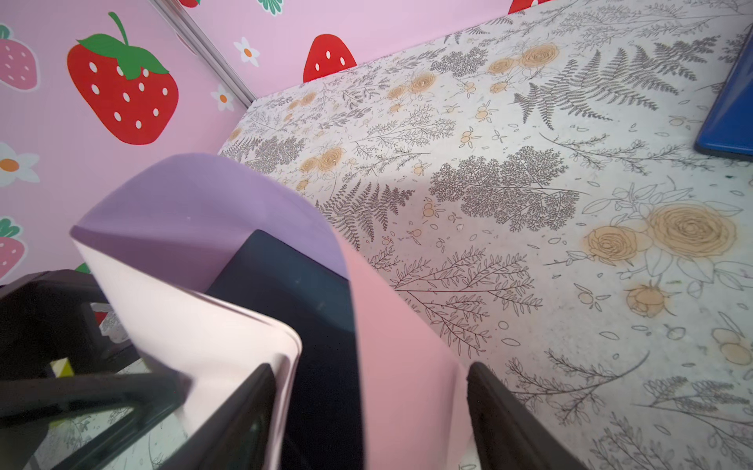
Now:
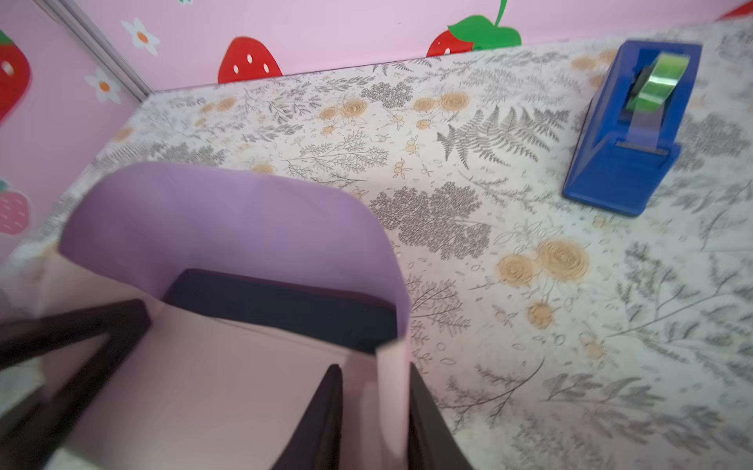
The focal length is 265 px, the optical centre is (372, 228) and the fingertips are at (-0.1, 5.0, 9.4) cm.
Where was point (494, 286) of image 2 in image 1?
[578, 262]
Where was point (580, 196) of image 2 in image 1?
[726, 148]
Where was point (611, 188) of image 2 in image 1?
out of view
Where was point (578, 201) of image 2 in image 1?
[724, 154]
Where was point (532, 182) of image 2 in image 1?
[646, 136]
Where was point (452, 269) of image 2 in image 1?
[523, 242]
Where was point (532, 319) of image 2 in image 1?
[632, 304]
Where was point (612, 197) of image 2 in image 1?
out of view
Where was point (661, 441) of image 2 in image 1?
out of view
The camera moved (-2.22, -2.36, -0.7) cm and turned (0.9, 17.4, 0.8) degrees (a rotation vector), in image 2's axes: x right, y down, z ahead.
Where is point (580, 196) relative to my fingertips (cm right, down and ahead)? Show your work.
In image 1: (726, 148)
Lens distortion: small
Without the rotation = (726, 148) rotated by (-0.9, -17.4, -0.8) degrees = (561, 170)
Disparity in y = 170 - 196 = -26 px
Pixels from centre = 170 - 228 = -58 px
Depth = (focal length * move down - pixels from centre * move ahead) / disparity = (265 * (-2.36) - (-58) * (-0.7)) / (-26) = (-625.4 - 40.6) / (-26) = -666 / (-26) = 25.6 cm
Right of the camera: about 20.2 cm
Down from the camera: about -2.9 cm
From the fingertips = (right, down, depth) - fingertips = (20.2, -2.9, 25.6) - (-0.1, 5.0, 9.4) = (20.3, -7.9, 16.2) cm
Between the fingers? no
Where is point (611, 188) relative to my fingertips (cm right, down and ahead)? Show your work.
In image 1: out of view, so can't triangulate
Depth by eye: about 22.8 cm
Right of the camera: about 20.7 cm
Down from the camera: about -3.2 cm
From the fingertips = (right, down, depth) - fingertips = (20.7, -3.2, 22.8) - (-0.1, 5.0, 9.4) = (20.8, -8.2, 13.4) cm
Between the fingers? no
